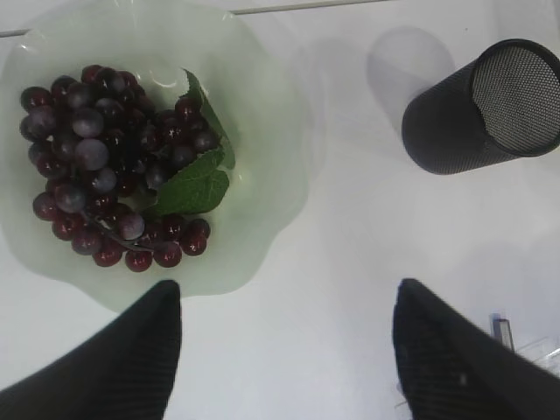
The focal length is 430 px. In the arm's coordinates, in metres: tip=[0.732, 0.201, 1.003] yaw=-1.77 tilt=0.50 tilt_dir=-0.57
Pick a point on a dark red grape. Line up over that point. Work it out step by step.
Dark red grape: at (36, 96)
Spot straight below the gripper: (227, 261)
Error right in the image: about -0.125 m
Error up in the image: about 0.105 m
Image right, in the arm's axes = (cos(yaw), sin(yaw)) = (cos(-1.77), sin(-1.77)) = (-0.198, -0.980)
Image up, in the arm's axes = (-sin(yaw), cos(yaw)) = (0.980, -0.198)
Move = error right * image right + error up * image up = -0.125 * (-0.198, -0.980) + 0.105 * (0.980, -0.198) = (0.128, 0.102) m
Goal = tip + move = (0.732, 0.201) + (0.128, 0.102) = (0.860, 0.303) m
Distance to move = sqrt(0.128^2 + 0.102^2) = 0.164 m
Lined up already (within 0.02 m)? 0.164 >= 0.02, so no
